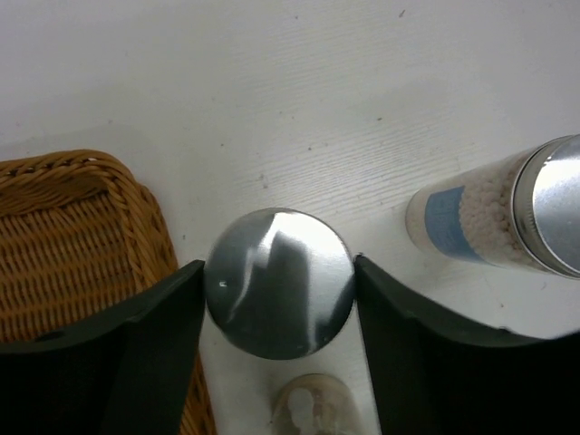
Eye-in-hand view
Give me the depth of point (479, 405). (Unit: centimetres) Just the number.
5.5
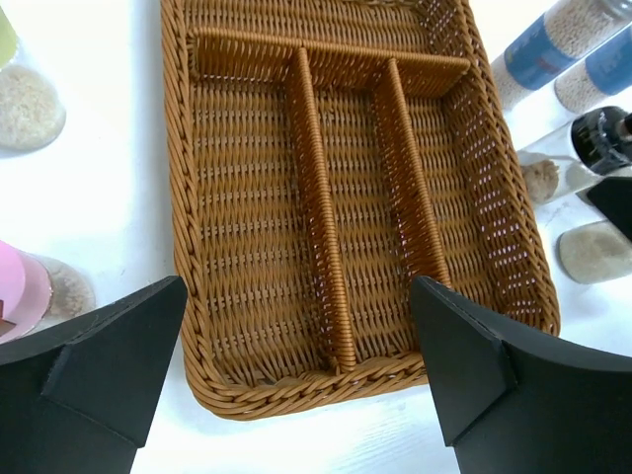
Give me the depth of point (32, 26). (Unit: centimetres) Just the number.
30.7
